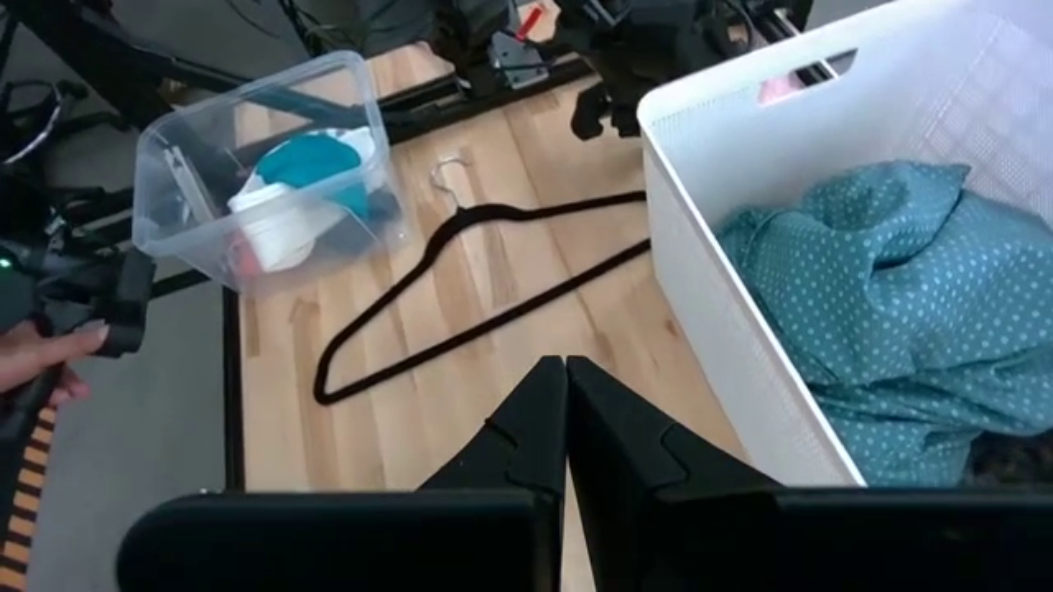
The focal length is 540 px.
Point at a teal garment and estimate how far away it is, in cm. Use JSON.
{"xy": [897, 272], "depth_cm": 30.8}
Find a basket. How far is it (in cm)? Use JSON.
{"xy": [941, 97], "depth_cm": 45.4}
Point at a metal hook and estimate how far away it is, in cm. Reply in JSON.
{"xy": [440, 186], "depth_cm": 65.8}
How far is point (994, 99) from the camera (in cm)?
41.7
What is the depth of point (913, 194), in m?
0.349
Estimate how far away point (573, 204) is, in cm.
60.8
